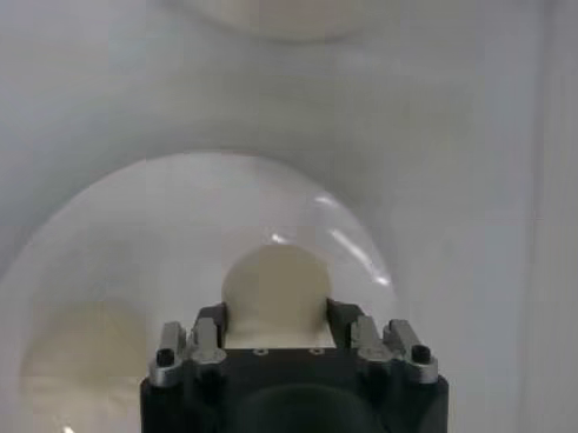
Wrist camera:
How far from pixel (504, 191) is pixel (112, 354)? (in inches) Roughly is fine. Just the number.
15

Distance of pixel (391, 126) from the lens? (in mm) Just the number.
359

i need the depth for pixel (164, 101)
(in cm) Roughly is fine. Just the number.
29

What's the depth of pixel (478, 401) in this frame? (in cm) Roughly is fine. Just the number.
39

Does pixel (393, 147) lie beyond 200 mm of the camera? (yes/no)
yes

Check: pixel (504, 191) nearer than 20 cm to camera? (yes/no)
no

